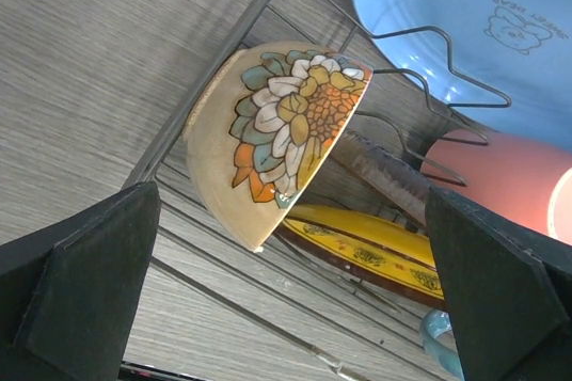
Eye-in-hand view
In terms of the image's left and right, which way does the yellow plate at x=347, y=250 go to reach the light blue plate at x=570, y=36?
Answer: Right.
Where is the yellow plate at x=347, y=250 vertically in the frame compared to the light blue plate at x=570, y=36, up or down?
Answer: Down.
